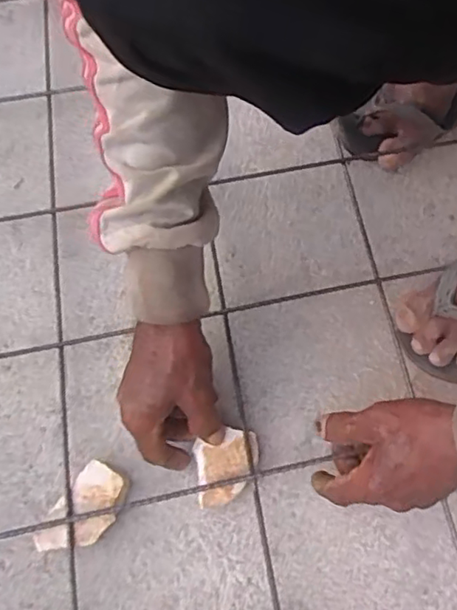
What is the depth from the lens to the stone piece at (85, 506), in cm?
46.9
